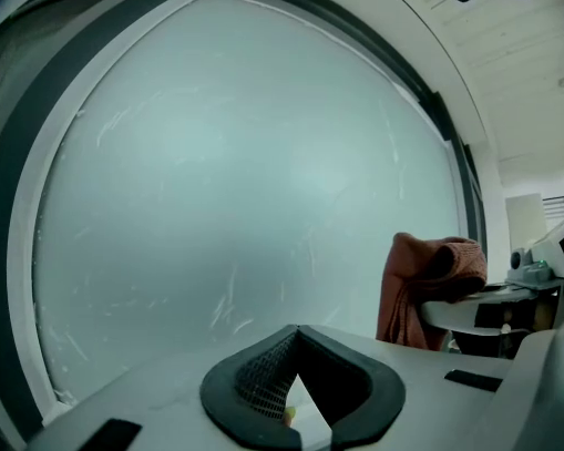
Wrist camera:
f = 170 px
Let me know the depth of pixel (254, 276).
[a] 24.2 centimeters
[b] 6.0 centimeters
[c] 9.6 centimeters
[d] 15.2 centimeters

[a]

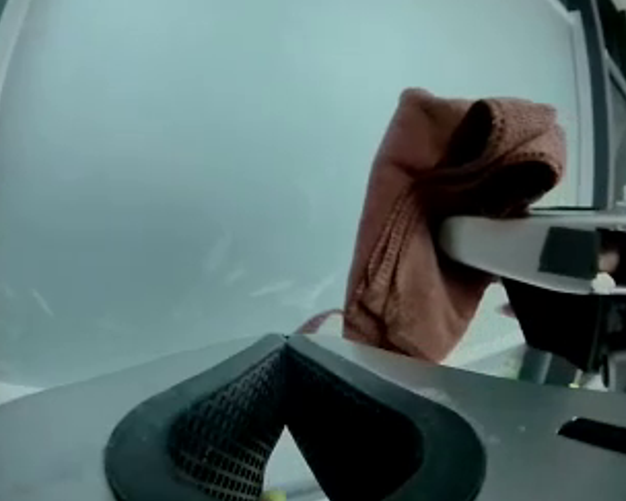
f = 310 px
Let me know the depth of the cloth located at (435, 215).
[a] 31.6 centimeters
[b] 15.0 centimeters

[b]

